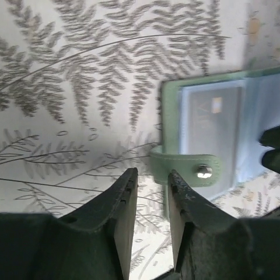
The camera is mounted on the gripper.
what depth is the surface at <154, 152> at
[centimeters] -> 16.2 cm from the camera.
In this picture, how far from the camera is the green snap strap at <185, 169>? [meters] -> 0.155 m.
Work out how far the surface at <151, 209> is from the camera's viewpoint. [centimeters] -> About 17.8 cm.
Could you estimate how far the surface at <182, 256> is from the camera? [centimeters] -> Depth: 8.1 cm.
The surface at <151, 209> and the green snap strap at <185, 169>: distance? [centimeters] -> That's roughly 4.4 cm.
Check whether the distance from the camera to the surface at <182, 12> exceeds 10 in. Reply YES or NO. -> NO.
